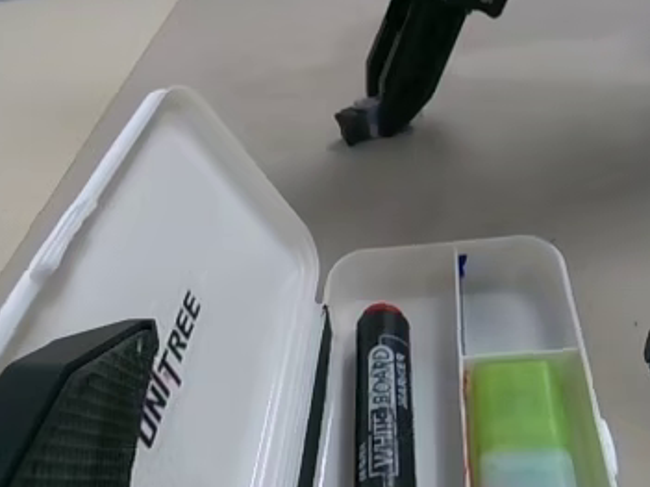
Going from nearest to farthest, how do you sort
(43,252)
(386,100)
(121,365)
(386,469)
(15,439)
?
(15,439), (121,365), (43,252), (386,469), (386,100)

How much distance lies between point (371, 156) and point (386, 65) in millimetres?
44

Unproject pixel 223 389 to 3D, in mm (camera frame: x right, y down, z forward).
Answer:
(-27, 38, 189)

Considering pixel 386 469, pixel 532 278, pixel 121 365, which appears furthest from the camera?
pixel 532 278

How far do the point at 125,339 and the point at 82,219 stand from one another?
69mm

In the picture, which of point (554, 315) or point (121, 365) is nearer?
point (121, 365)

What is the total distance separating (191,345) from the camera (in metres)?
0.182

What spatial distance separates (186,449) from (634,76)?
12.53 inches

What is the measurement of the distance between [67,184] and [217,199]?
0.717 feet

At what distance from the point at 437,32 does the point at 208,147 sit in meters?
0.145

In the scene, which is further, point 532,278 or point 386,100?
point 386,100

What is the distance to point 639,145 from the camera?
0.326m

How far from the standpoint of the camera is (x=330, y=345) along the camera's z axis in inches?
10.02

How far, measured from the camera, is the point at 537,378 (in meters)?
0.218

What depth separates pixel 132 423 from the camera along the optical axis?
0.092m

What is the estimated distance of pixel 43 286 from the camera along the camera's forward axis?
13.8 cm

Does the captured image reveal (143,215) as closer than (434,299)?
Yes

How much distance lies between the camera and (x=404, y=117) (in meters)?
0.353

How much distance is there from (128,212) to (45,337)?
4.9 centimetres

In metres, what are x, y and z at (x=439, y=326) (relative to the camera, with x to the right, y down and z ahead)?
(0.040, 0.030, 0.254)

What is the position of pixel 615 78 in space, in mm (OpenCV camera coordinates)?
(152, -86, 382)

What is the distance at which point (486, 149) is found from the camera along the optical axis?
349 millimetres

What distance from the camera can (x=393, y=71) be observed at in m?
0.342
